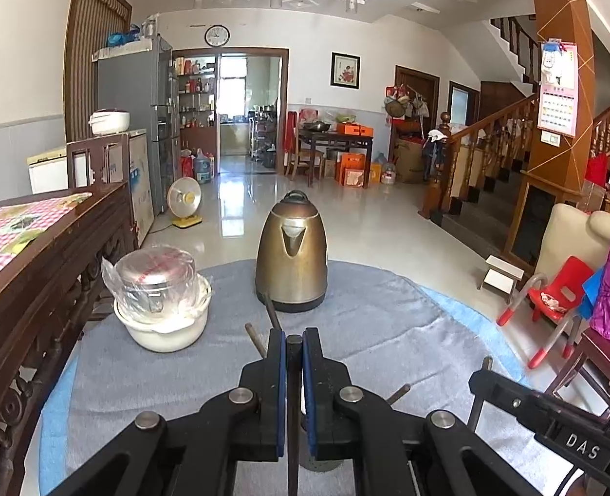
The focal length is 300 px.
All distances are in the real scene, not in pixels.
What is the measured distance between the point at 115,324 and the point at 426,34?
5.78 m

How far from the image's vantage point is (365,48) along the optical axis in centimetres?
395.3

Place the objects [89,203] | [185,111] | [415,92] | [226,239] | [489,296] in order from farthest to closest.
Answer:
1. [415,92]
2. [185,111]
3. [226,239]
4. [489,296]
5. [89,203]

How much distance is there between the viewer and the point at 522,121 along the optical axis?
2.74 m

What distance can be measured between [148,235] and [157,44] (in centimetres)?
180.8

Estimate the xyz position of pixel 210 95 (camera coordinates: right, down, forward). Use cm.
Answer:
(-138.9, -230.7, 390.3)

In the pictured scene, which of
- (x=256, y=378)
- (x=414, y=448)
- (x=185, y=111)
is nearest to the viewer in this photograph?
(x=414, y=448)

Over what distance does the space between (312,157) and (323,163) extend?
0.35 m

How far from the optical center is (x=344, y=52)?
154.75 inches

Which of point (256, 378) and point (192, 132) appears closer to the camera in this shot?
point (256, 378)

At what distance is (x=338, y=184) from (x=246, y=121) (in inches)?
71.85

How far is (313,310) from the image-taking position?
24.11 inches

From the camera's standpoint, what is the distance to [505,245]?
2.01 meters

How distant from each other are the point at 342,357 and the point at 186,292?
28.6 cm

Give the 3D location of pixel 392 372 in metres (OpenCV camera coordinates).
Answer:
(0.152, 0.211, 0.463)

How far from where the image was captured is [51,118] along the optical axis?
1.40 metres

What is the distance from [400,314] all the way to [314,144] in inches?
145.63

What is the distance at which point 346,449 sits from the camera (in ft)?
0.21

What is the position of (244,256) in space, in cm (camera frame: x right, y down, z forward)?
(-42.5, 5.9, 208.0)

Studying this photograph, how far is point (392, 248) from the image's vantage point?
7.758ft

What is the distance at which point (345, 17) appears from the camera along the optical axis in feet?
11.82

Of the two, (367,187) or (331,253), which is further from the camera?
(367,187)

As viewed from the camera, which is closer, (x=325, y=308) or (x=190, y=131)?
(x=325, y=308)
